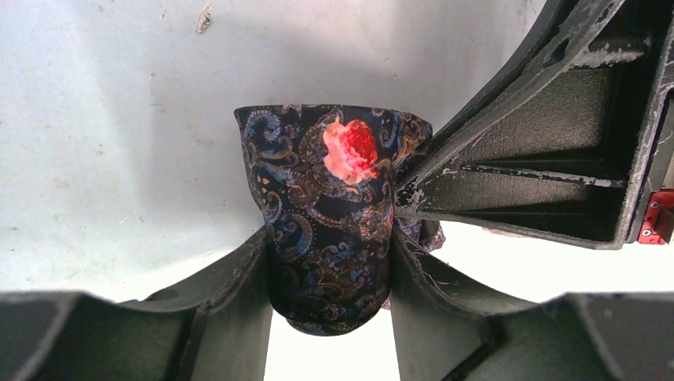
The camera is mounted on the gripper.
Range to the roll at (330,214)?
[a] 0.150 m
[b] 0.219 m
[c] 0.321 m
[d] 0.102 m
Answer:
[d] 0.102 m
